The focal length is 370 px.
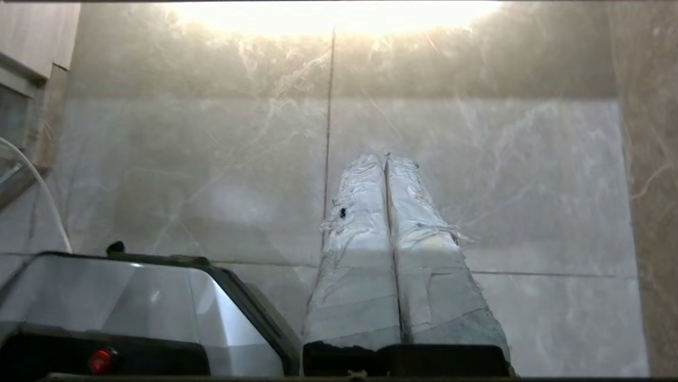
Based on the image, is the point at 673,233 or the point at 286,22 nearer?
the point at 673,233

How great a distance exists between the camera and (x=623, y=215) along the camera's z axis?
641 millimetres

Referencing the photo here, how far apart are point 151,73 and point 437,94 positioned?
57.6 cm

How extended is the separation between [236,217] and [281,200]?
88 mm

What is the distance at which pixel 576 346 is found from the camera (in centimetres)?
61.2

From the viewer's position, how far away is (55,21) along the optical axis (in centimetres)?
74.1

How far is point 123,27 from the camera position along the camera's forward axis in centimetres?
79.2

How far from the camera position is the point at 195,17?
78.5 cm

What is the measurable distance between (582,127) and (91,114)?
3.123ft

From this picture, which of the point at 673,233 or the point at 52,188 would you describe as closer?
the point at 673,233

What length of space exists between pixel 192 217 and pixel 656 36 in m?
0.858

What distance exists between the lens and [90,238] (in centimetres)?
71.0

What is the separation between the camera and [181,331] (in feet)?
1.435

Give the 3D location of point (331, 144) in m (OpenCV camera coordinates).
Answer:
(-0.013, -0.087, 0.710)

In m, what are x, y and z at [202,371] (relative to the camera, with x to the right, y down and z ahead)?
(-0.160, 0.212, 0.444)

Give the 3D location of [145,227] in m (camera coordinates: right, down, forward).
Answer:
(-0.359, 0.067, 0.707)

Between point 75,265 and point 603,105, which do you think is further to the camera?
point 603,105

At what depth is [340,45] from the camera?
0.749m

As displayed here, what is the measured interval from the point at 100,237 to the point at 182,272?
37.0 cm

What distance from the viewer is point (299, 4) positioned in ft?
2.537

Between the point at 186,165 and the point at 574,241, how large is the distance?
28.40 inches
